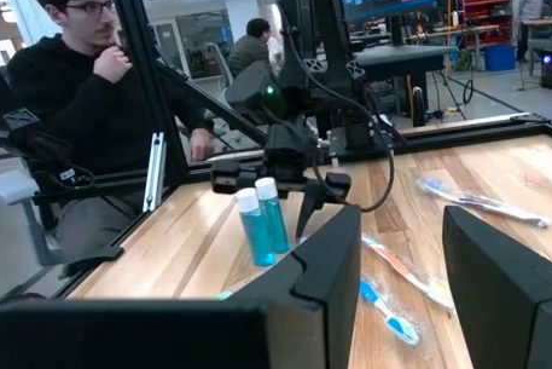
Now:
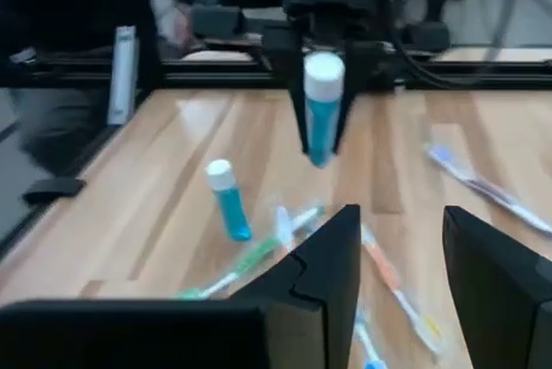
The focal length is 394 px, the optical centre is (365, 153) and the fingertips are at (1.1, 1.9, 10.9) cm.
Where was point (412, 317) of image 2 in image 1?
[423, 289]
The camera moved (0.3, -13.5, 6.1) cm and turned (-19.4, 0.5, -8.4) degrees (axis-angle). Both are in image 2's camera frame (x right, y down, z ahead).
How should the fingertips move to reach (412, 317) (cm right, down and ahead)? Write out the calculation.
In image 1: (423, 289)
Lens distortion: small
With the camera's turn undone = (423, 289) rotated by (19.4, -0.5, 8.4) degrees = (406, 157)
Disparity in y = 157 - 317 = -160 px
Pixels from centre = 157 - 153 = 4 px
Depth = (focal length · move down - pixels from centre · move ahead) / disparity = (394 · (-13.5) - 4 · 6.1) / (-160) = (-5319 - 24.4) / (-160) = -5343.4 / (-160) = 33.4 cm
Right of the camera = (x - centre x) · depth / focal length = (412 - 365) · 33.4 / 394 = 4.0 cm
Down from the camera = (y - centre y) · depth / focal length = (317 - 153) · 33.4 / 394 = 13.9 cm
Offset = (right, down, depth) - fingertips = (4.0, 13.9, 33.4) - (1.1, 1.9, 10.9) = (2.9, 12.0, 22.5) cm
If I closed now, would that point be between the fingertips? no
